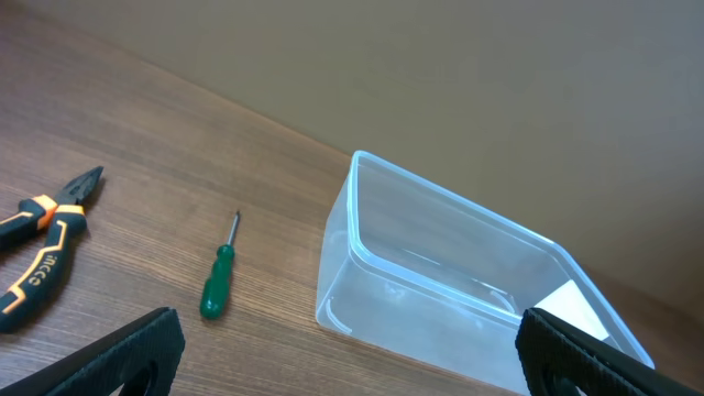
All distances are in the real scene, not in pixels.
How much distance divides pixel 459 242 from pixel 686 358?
559mm

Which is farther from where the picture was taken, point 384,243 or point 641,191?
point 641,191

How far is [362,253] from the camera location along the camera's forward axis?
9.76 inches

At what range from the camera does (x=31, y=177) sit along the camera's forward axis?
0.941 feet

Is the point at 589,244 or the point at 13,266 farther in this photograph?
the point at 589,244

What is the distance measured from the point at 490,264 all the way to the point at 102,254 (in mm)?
411

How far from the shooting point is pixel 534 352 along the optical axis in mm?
88

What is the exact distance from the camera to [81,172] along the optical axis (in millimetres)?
316

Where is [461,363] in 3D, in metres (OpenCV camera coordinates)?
(0.098, 0.149, 0.322)

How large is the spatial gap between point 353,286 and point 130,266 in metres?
0.168

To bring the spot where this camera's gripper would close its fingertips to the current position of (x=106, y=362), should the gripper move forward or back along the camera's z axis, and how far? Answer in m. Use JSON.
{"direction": "back", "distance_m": 0.028}

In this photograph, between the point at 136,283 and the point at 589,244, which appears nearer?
the point at 136,283

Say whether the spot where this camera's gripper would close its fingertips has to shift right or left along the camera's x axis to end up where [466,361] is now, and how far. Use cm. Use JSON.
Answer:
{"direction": "right", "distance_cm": 10.2}

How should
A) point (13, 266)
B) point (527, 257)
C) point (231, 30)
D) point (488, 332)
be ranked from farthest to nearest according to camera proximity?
point (231, 30) > point (527, 257) > point (488, 332) > point (13, 266)

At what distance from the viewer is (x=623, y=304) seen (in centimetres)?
69.1

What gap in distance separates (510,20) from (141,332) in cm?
59.4

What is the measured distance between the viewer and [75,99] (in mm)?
392

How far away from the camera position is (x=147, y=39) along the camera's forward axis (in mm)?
540

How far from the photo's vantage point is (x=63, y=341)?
0.208 meters

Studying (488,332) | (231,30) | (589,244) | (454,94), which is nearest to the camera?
(488,332)

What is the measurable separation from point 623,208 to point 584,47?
1.107 ft

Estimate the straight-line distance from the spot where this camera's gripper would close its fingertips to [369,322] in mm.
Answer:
200

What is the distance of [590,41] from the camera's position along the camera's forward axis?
528 mm

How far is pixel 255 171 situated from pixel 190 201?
0.369ft

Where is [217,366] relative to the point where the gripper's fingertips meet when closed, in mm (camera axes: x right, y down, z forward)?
(-91, 79, 144)

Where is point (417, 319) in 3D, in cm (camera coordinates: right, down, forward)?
(4.9, 9.3, 27.7)

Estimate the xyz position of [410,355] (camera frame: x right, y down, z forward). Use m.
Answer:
(0.051, 0.140, 0.319)
